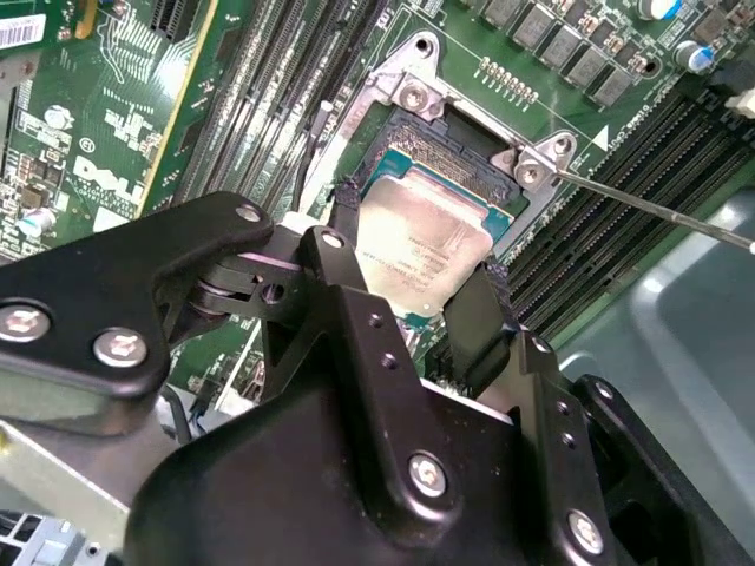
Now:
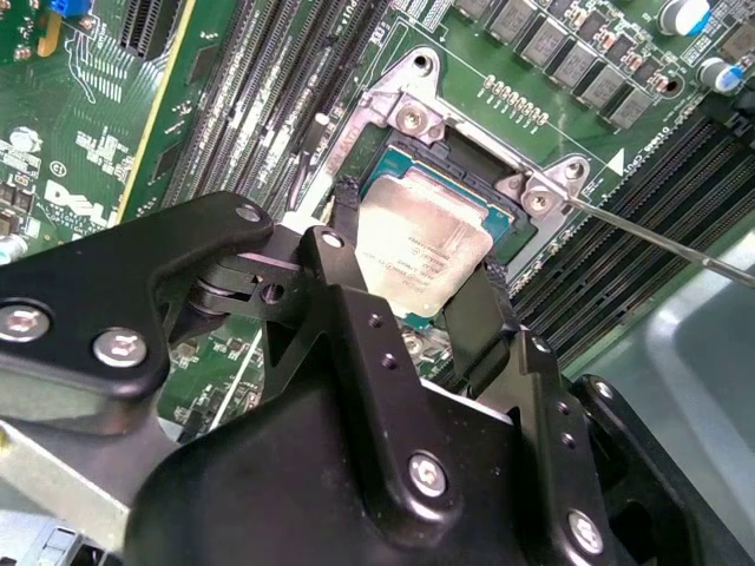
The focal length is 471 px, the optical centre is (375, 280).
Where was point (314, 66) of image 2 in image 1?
[325, 49]
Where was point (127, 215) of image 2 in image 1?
[155, 185]
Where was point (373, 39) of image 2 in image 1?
[379, 23]
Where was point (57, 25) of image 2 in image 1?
[93, 10]
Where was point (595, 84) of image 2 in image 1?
[579, 64]
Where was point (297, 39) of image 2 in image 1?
[310, 23]
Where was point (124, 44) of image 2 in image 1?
[154, 27]
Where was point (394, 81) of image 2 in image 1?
[398, 63]
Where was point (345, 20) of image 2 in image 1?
[353, 6]
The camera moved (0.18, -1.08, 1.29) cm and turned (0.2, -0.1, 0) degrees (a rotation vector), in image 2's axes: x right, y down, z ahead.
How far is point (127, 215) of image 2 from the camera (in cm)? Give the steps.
In image 1: (155, 185)
Lens distortion: small
With the camera's turn undone = (155, 185) rotated by (-0.2, 0.1, 0) degrees = (156, 187)
Disparity in x = 156 - 127 = 29 px
Pixels from centre = 156 - 375 = -219 px
Depth = (focal length * move right - pixels from centre * move ahead) / disparity = (471 * 0.18 - (-219) * 1.29) / 29 = (84.78 - (-282.51)) / 29 = 367.29 / 29 = 12.7 cm
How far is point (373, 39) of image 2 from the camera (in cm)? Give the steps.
In image 1: (379, 23)
Lens distortion: small
With the camera's turn undone = (379, 23) rotated by (-0.2, 0.1, 0) degrees = (380, 25)
Disparity in y = 25 - 39 = -14 px
Pixels from centre = 25 - 280 = -255 px
Depth = (focal length * move down - pixels from centre * move ahead) / disparity = (471 * (-1.08) - (-255) * 1.29) / (-14) = (-508.68 - (-328.95)) / (-14) = -179.73 / (-14) = 12.8 cm
